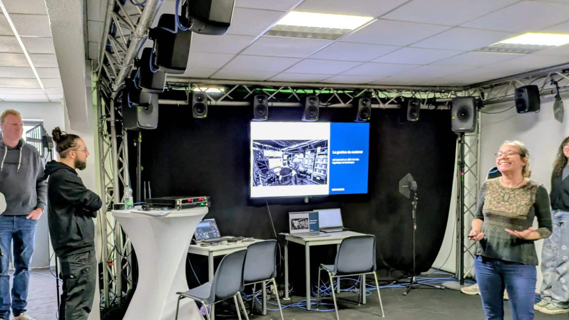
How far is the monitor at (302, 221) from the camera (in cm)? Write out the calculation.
Endpoints: (288, 222), (319, 222)
Actual size ≈ 34.3 cm
Apparent size = 319 - 288 = 31 px
Focal length ≈ 490 px
Depth = focal length * actual size / apparent size = 490 * 34.3 / 31 = 542.2 cm
